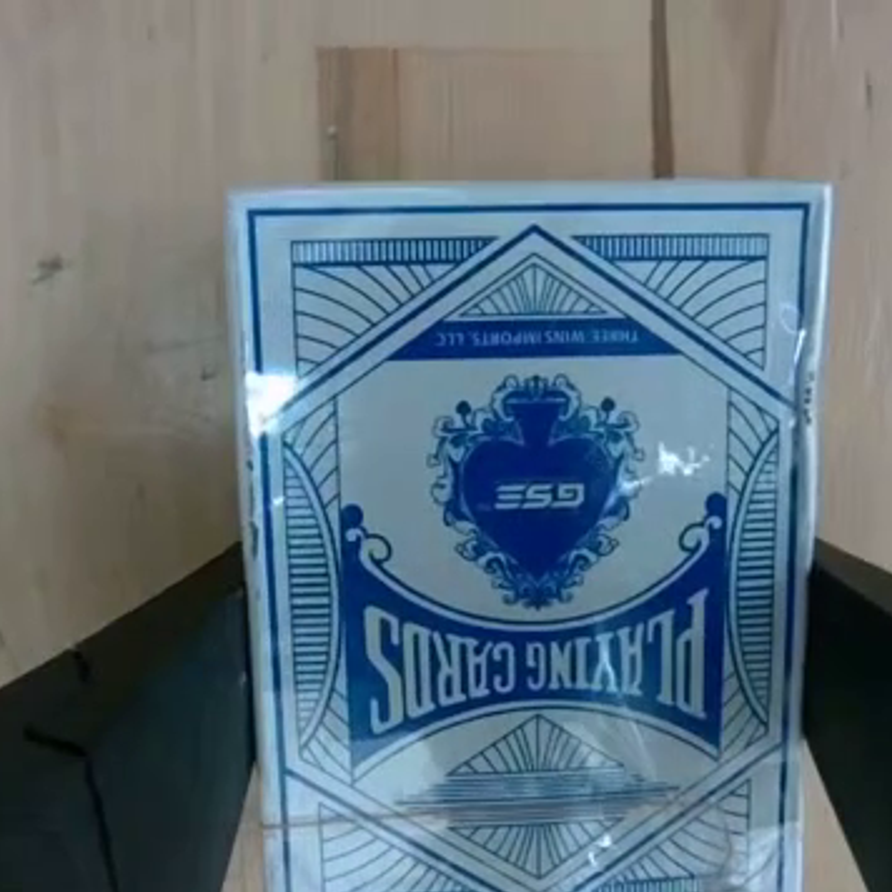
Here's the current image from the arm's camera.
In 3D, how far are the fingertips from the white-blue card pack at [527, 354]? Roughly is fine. Something like 4 cm.
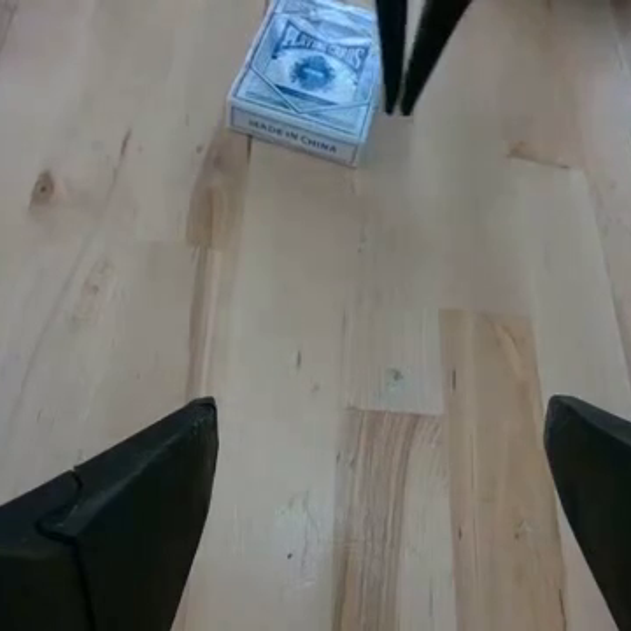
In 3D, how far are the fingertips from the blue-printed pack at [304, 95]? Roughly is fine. Something like 20 cm.
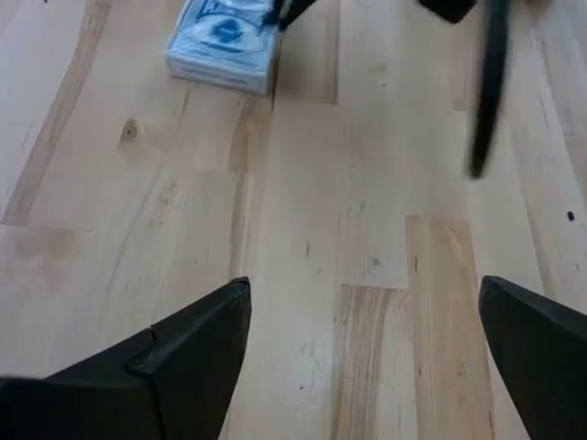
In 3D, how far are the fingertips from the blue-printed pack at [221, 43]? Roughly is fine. Something like 22 cm.
